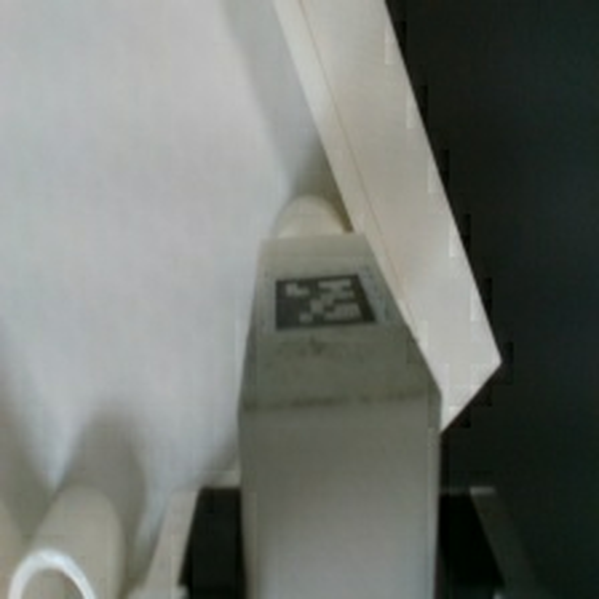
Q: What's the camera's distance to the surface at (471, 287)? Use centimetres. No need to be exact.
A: Approximately 14 centimetres.
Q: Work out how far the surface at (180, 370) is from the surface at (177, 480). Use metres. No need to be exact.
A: They're about 0.03 metres apart.
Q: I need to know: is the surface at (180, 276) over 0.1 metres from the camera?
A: yes
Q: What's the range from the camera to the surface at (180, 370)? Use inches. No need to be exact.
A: Maybe 7 inches.
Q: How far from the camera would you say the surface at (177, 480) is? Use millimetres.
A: Its depth is about 175 millimetres.
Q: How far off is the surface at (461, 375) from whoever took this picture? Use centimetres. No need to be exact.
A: Somewhere near 14 centimetres.
